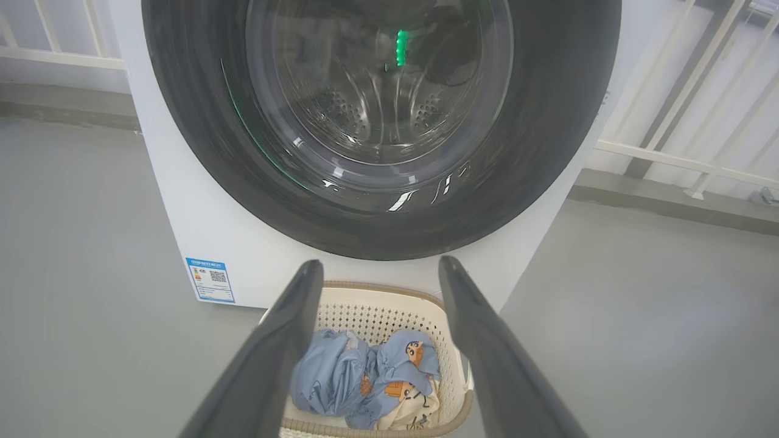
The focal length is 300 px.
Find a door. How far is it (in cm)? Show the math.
Location: (535, 152)
Edges: (179, 130), (588, 130)
Span in the image = 588 - 179 = 409 px
Actual span ≈ 48.1 cm
Depth = focal length * actual span / span in the image = 300 * 48.1 / 409 = 35.3 cm
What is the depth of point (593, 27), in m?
0.277
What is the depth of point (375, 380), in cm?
47.9
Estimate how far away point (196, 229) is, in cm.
47.6
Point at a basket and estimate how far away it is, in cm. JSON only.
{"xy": [377, 304], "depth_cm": 54.4}
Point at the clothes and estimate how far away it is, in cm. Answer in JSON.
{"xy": [365, 377], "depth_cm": 47.4}
